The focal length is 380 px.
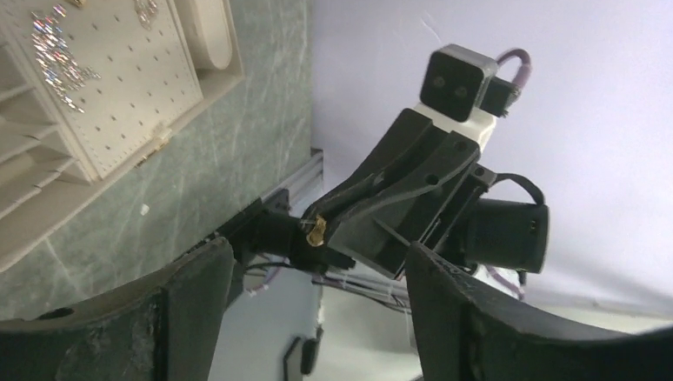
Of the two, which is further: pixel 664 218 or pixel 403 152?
pixel 664 218

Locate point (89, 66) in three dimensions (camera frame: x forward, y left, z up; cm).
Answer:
(19.5, 12.9, 6.5)

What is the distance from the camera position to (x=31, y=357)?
0.163 ft

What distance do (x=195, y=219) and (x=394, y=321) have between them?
719 mm

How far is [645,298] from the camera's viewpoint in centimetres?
76.3

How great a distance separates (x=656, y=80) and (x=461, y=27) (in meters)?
0.313

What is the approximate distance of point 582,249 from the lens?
2.456ft

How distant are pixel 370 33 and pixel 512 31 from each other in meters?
0.238

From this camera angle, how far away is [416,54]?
67.8 cm

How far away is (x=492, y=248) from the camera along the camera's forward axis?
0.294 m

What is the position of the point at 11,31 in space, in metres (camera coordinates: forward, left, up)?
(0.159, 0.139, 0.068)

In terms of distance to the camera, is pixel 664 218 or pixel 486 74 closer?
pixel 486 74

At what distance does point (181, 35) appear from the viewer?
0.255 meters

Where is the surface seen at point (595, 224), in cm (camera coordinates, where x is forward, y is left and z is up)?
(71.9, -49.8, -6.6)

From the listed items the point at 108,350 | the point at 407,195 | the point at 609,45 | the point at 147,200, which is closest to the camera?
the point at 108,350

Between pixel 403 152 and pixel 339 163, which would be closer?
pixel 403 152

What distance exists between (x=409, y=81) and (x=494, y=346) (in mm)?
679

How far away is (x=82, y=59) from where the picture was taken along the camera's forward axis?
0.625 feet

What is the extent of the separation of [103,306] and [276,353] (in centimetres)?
73.2

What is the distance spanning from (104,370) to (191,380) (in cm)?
4.7

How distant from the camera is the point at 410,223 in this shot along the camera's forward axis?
23.4 cm

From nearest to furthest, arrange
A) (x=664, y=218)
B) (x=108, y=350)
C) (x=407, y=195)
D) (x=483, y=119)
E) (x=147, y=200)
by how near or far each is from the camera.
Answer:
(x=108, y=350)
(x=407, y=195)
(x=483, y=119)
(x=147, y=200)
(x=664, y=218)

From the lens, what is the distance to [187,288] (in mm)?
102
